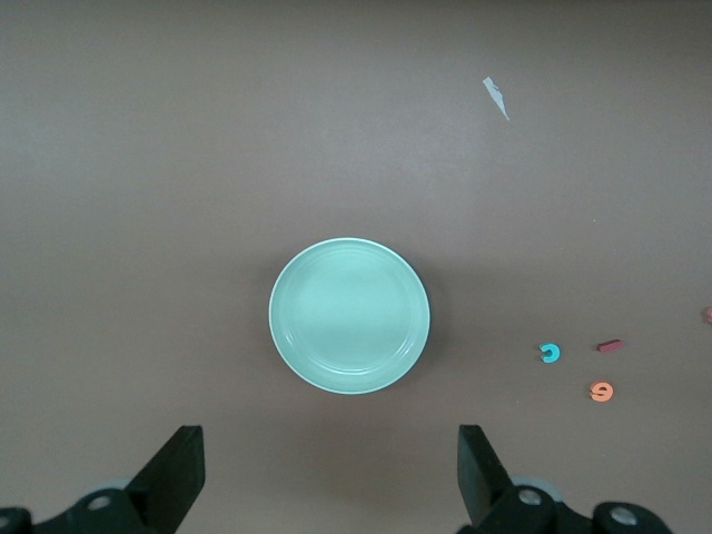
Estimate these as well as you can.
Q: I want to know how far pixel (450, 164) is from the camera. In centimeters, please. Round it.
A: 51 cm.
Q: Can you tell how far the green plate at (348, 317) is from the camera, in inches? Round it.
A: 22 in.
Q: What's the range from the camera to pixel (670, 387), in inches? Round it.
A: 21 in.
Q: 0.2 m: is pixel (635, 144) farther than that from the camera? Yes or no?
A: Yes.
